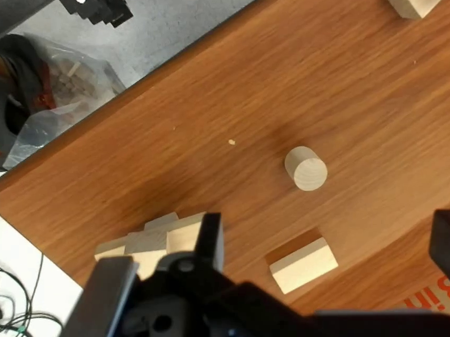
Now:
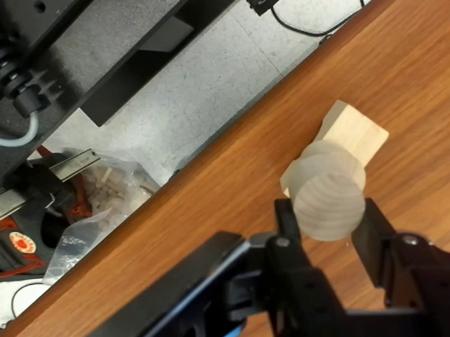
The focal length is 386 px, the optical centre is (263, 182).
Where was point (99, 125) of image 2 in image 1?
[70, 12]
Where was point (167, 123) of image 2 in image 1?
[144, 24]
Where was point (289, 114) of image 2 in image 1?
out of view
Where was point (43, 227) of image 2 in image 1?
[7, 109]
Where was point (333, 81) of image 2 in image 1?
out of view
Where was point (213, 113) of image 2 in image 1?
[194, 21]
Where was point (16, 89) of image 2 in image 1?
out of view
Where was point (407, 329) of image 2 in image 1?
on the gripper
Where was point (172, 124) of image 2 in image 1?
[149, 26]
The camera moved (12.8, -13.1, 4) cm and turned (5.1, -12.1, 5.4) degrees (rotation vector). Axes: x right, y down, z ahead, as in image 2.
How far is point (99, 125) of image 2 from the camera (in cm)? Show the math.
Match in image 1: (70, 12)
Lens distortion: small
Corrected for the turn = (70, 12) rotated by (-5.1, 12.1, -5.4) degrees = (156, 76)
Parallax in x = 156 - 99 = 57 px
Pixels from centre = 156 - 263 = -107 px
Depth = (focal length * move right - pixels from centre * move ahead) / parallax = (386 * 12.8 - (-107) * 4) / 57 = (4940.8 - (-428)) / 57 = 5368.8 / 57 = 94.2 cm
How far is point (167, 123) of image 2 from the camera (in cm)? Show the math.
Match in image 1: (144, 24)
Lens distortion: small
Corrected for the turn = (144, 24) rotated by (-5.1, 12.1, -5.4) degrees = (220, 76)
Parallax in x = 220 - 167 = 53 px
Pixels from centre = 220 - 263 = -43 px
Depth = (focal length * move right - pixels from centre * move ahead) / parallax = (386 * 12.8 - (-43) * 4) / 53 = (4940.8 - (-172)) / 53 = 5112.8 / 53 = 96.5 cm
